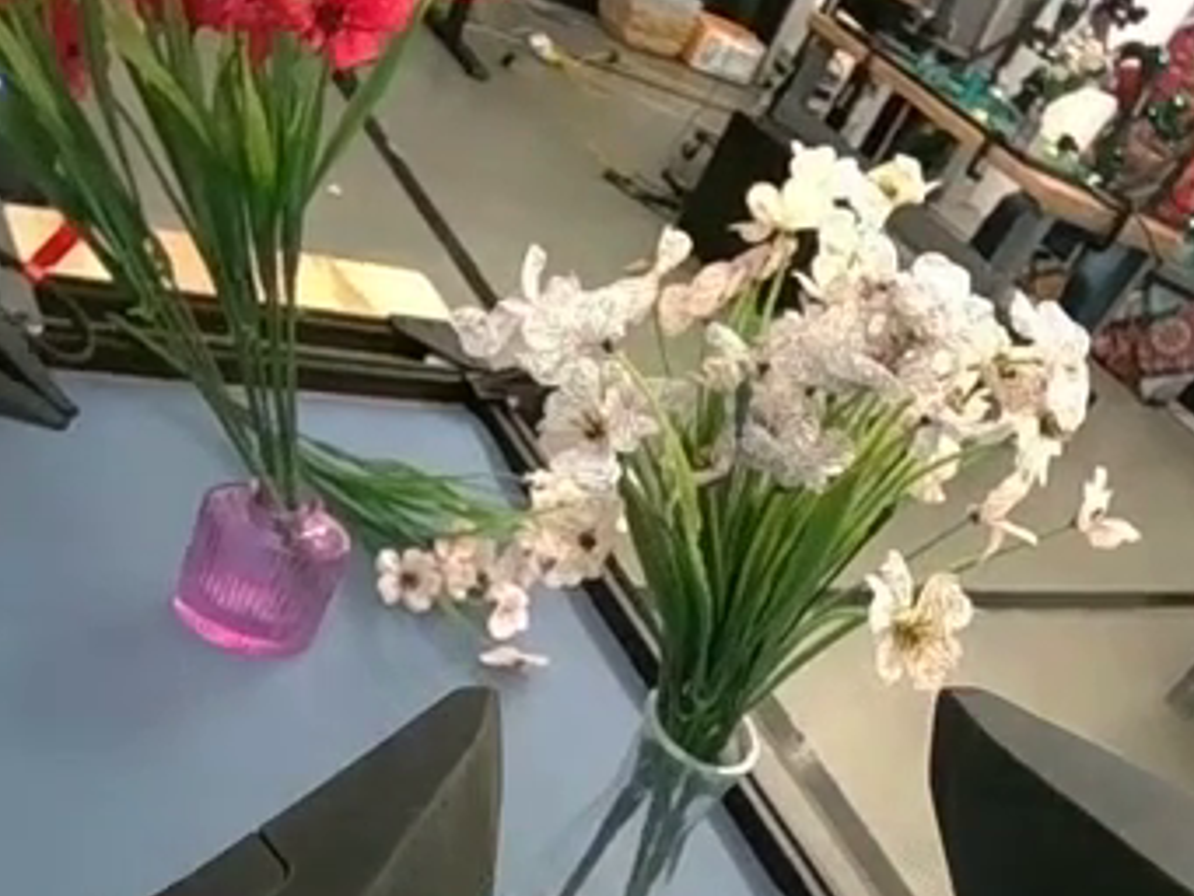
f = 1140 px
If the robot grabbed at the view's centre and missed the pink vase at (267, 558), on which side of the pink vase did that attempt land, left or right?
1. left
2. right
2.
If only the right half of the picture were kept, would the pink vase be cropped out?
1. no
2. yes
2.
